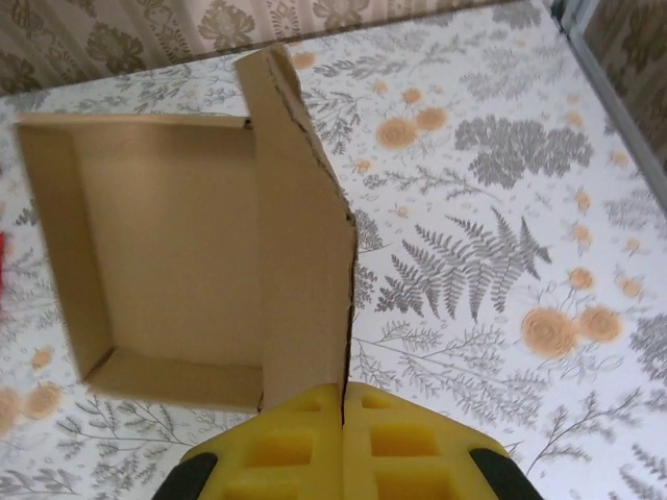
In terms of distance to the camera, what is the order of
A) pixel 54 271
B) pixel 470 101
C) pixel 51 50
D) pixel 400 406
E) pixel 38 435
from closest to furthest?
pixel 400 406 → pixel 54 271 → pixel 38 435 → pixel 470 101 → pixel 51 50

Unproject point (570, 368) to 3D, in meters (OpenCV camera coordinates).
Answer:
(0.181, 0.092, 0.311)

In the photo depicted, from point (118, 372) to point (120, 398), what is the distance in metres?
0.02

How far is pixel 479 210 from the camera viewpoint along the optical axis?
1.236ft

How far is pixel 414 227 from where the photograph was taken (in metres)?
0.38

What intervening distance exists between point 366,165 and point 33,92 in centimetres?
45.6

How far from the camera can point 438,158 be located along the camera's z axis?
406 millimetres

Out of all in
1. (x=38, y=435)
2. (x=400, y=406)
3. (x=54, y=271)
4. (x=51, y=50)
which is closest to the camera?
(x=400, y=406)

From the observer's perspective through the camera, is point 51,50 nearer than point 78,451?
No

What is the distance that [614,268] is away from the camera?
34.1 cm

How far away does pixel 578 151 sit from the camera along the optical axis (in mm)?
394

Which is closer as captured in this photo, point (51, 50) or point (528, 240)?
point (528, 240)

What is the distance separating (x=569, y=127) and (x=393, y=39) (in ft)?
0.74

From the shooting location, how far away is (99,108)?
48.8cm

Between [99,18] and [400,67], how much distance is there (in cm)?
35.0

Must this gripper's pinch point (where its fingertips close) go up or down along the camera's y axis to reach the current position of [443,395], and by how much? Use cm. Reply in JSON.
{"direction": "down", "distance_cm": 7.7}

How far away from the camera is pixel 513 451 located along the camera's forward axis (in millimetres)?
292

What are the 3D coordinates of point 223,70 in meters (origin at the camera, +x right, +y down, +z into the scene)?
(-0.138, -0.219, 0.494)

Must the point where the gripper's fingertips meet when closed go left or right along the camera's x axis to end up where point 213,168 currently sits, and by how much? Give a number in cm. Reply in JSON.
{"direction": "left", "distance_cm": 7.9}

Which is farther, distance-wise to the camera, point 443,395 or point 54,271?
point 443,395

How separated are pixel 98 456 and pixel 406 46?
20.24 inches

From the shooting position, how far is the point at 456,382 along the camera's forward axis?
1.034ft

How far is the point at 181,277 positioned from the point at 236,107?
250 millimetres

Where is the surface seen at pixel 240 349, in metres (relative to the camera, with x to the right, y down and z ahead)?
(-0.075, 0.078, 0.317)

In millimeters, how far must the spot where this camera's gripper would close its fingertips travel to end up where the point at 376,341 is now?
248

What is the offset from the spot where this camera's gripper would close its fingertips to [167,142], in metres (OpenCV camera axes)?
(-0.108, -0.103, 0.161)

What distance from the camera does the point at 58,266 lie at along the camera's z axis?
10.66 inches
